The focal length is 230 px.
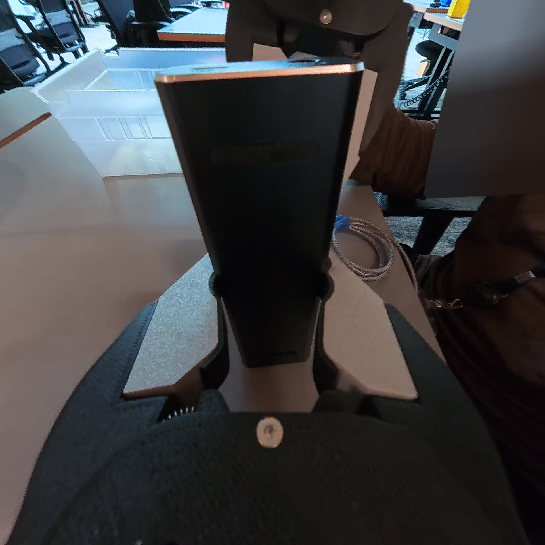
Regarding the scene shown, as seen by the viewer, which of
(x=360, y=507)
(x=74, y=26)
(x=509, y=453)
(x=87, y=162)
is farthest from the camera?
(x=74, y=26)

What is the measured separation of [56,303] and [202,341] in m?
0.213

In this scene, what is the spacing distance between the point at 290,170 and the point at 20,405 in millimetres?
233

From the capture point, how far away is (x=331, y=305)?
0.295 feet

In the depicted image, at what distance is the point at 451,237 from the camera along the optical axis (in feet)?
4.290

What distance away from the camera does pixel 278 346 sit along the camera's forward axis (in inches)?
5.51

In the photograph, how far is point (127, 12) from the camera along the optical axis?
4.898 ft

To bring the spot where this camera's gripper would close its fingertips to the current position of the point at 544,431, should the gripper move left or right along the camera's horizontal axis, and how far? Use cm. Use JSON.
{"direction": "right", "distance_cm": 27.7}

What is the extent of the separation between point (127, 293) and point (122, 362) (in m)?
0.170

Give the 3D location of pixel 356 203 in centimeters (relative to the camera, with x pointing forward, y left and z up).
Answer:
(30.4, -11.1, 9.2)

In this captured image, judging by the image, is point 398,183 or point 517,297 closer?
point 517,297

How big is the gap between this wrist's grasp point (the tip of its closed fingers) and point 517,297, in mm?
288

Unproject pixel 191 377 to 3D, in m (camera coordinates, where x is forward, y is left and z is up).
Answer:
(0.065, 0.023, -0.030)

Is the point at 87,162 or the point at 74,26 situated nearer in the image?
the point at 87,162

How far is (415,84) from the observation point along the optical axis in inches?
102.07

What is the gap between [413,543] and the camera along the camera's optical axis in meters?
0.037

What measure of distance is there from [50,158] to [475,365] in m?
0.659

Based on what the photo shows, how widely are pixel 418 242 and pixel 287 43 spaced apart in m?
0.533

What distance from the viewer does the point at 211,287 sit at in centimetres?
9.9

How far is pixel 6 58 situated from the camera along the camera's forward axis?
169.3 centimetres

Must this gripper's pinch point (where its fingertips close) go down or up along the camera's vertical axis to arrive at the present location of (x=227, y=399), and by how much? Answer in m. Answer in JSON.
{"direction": "down", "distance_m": 0.105}

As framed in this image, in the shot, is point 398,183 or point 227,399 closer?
point 227,399

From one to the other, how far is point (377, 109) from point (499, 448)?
0.388 m

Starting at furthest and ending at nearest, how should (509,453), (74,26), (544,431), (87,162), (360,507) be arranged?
(74,26)
(87,162)
(509,453)
(544,431)
(360,507)

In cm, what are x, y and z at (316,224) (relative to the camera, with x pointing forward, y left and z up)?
(8.3, -1.6, 1.7)

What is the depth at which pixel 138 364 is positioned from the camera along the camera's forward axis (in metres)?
0.068

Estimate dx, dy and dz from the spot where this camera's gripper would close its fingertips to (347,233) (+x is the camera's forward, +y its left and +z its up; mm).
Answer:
(116, -88, 30)
